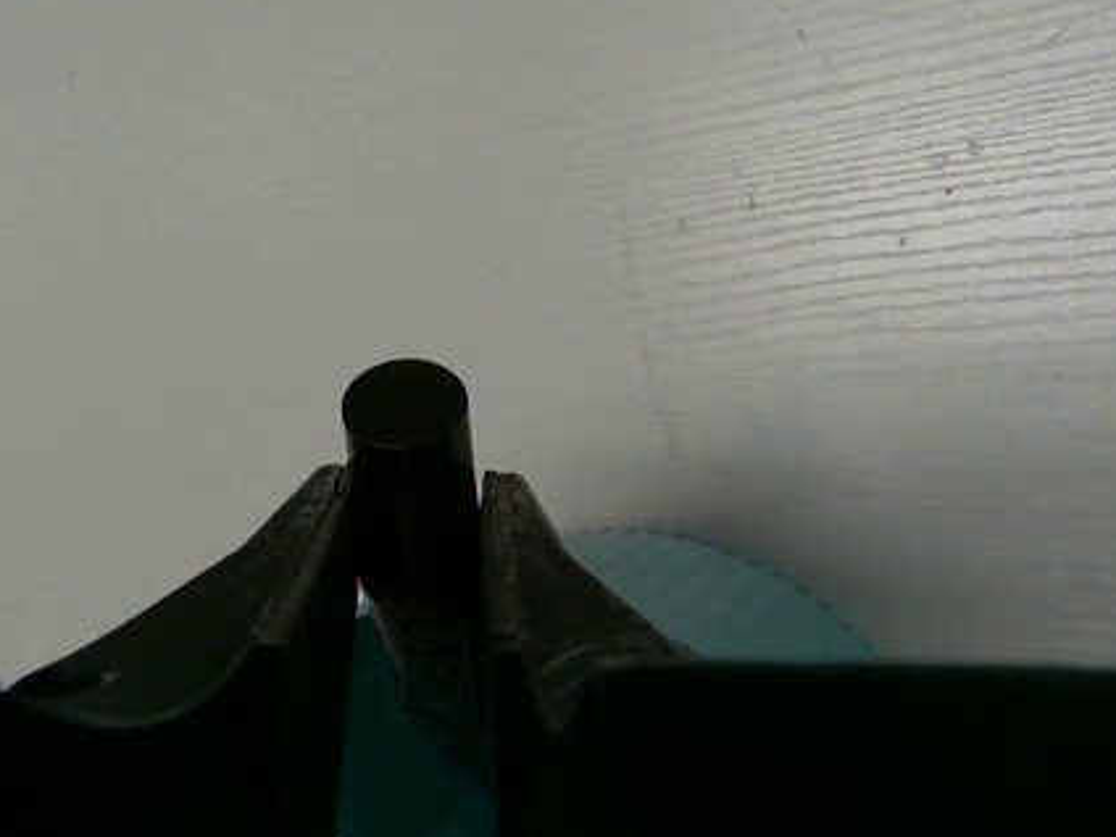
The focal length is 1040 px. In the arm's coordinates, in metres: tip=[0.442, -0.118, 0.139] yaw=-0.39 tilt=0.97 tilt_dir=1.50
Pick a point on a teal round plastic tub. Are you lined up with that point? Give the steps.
Teal round plastic tub: pixel (717, 583)
Going straight down, the gripper lands at: (647, 451)
Offset right in the picture ≈ 0.022 m
Offset up in the picture ≈ -0.028 m
Picture right, in the arm's axes = (cos(yaw), sin(yaw)) = (cos(-0.39), sin(-0.39)) = (0.925, -0.380)
Picture up, in the arm's axes = (-sin(yaw), cos(yaw)) = (0.380, 0.925)
Move = offset right × picture right + offset up × picture up = 0.022 × (0.925, -0.380) + (-0.028) × (0.380, 0.925) = (0.010, -0.034) m
Goal = tip + move = (0.442, -0.118) + (0.010, -0.034) = (0.452, -0.152) m
Distance to move = √(0.010² + (-0.034)²) = 0.035 m
Lined up (within 0.02 m)? 0.035 ≥ 0.02, so no
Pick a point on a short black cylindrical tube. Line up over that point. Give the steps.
Short black cylindrical tube: pixel (406, 425)
Going straight down, the gripper lands at: (647, 451)
Offset right in the picture ≈ 0.009 m, ignoring height (the point only appears left of the landing spot because of the viewpoint)
Offset up in the picture ≈ 0.010 m
Picture right, in the arm's axes = (cos(yaw), sin(yaw)) = (cos(-0.39), sin(-0.39)) = (0.925, -0.380)
Picture up, in the arm's axes = (-sin(yaw), cos(yaw)) = (0.380, 0.925)
Move = offset right × picture right + offset up × picture up = 0.009 × (0.925, -0.380) + 0.010 × (0.380, 0.925) = (0.012, 0.006) m
Goal = tip + move = (0.442, -0.118) + (0.012, 0.006) = (0.454, -0.112) m
Distance to move = √(0.012² + 0.006²) = 0.013 m
Lined up to begin with (within 0.02 m)? 0.013 < 0.02, so yes
